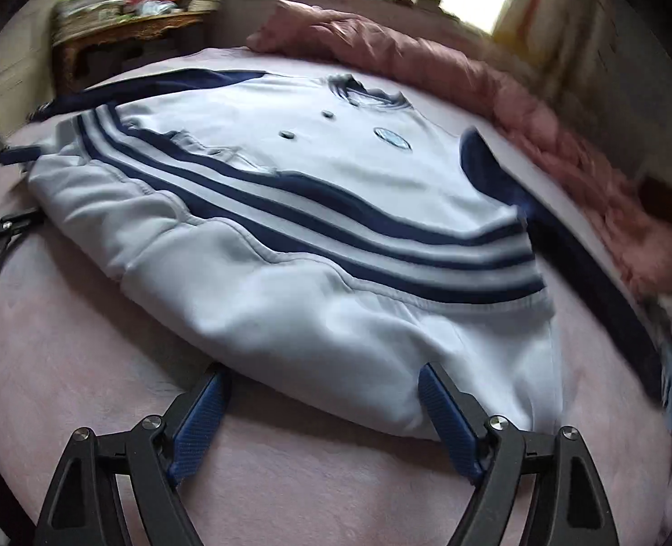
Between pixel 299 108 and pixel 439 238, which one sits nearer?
pixel 439 238

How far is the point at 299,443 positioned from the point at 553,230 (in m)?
0.347

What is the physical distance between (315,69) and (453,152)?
19.35 inches

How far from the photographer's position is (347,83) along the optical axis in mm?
485

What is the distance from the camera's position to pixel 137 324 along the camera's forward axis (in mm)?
113

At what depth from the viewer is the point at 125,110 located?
25.3 cm

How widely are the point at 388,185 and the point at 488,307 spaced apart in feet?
0.498

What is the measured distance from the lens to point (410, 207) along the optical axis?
0.768ft

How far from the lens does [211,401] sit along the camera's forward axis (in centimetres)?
8.6

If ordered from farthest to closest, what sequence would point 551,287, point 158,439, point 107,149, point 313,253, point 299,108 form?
point 299,108
point 551,287
point 107,149
point 313,253
point 158,439

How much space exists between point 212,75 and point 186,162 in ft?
1.328

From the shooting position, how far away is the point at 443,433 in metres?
0.081

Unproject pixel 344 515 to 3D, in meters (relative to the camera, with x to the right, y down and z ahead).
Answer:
(0.005, 0.100, 0.082)

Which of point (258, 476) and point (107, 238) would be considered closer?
point (258, 476)

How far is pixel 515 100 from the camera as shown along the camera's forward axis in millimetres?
633

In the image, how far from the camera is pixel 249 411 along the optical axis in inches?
4.11

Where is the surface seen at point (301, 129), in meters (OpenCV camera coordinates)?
(-0.039, -0.169, 0.293)
